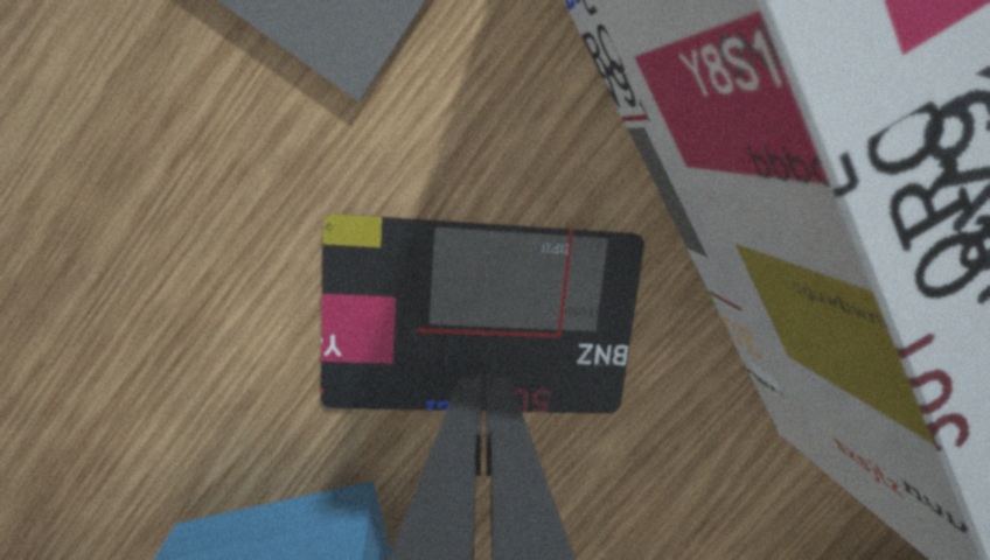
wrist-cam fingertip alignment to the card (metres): left: 0.002, then up: 0.008
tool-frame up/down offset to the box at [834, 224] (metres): up: 0.054
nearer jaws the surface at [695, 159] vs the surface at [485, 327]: surface at [485, 327]
